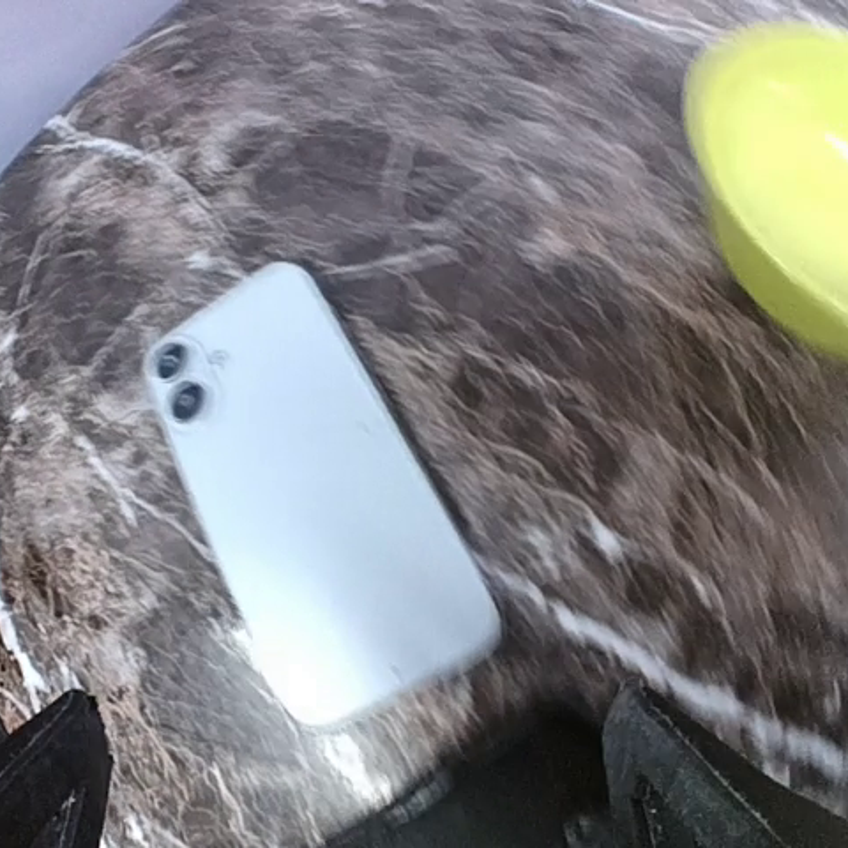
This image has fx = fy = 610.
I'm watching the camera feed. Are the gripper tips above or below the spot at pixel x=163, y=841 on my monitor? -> above
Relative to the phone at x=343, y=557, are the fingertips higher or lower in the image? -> lower
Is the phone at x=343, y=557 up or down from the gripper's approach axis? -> down
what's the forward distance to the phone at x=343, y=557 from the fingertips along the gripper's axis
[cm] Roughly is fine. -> 8 centimetres
